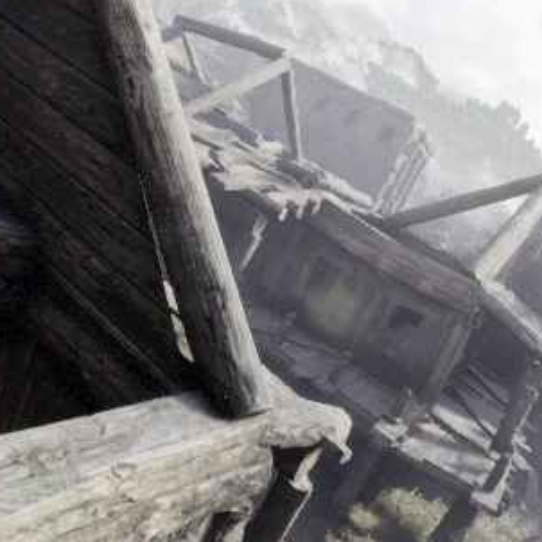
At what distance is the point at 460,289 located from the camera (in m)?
13.3

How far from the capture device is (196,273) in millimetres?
3892

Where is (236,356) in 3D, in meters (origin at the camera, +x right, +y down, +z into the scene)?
(-0.23, 0.58, 3.73)

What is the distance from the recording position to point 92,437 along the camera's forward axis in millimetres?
2872

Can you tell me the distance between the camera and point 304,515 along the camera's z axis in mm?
11287

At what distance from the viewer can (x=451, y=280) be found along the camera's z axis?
1341cm

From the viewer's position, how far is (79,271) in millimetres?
4614

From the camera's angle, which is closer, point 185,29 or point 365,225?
point 365,225

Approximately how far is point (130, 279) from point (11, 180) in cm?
167

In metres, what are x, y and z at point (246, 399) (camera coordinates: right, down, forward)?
(-0.16, 0.85, 3.65)

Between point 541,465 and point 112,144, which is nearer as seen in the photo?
point 112,144

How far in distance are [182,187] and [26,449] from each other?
211 centimetres

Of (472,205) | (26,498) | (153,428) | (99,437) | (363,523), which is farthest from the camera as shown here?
(472,205)

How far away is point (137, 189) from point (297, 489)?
12.0ft

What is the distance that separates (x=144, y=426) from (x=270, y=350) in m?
9.53

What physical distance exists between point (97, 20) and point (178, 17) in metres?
19.4

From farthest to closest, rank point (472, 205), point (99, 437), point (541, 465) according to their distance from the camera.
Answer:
point (541, 465) → point (472, 205) → point (99, 437)

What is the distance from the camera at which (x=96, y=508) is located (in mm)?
2770

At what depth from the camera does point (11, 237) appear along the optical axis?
4.68 m

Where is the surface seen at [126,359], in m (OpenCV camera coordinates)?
(-1.13, 0.71, 4.41)

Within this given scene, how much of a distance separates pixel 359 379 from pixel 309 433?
859 centimetres

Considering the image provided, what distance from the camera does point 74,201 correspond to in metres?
4.72

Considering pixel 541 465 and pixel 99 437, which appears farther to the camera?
pixel 541 465
